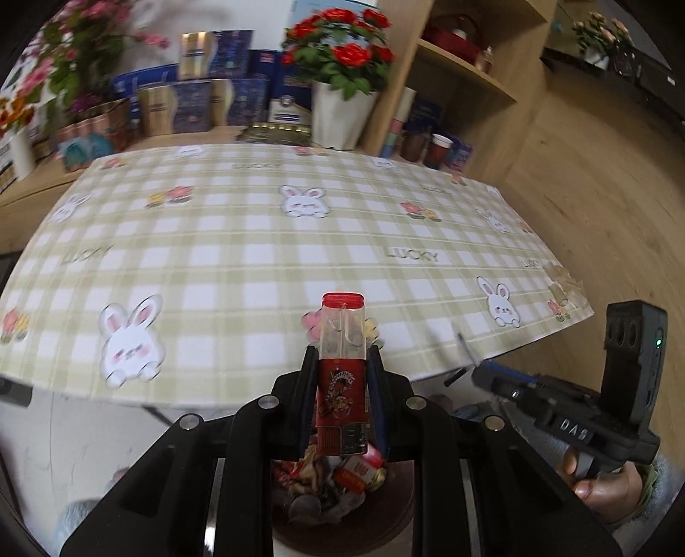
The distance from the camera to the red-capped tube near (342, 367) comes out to 111mm.
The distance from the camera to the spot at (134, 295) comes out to 217mm.
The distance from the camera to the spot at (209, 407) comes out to 178mm.
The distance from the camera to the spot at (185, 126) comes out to 577mm.
